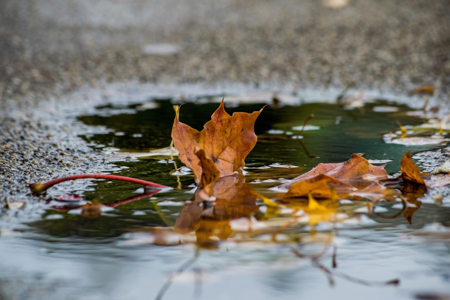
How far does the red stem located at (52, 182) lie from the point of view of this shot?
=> 0.504 metres.
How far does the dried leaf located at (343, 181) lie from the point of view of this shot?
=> 0.496 metres.
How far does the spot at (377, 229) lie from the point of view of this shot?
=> 0.450 metres.
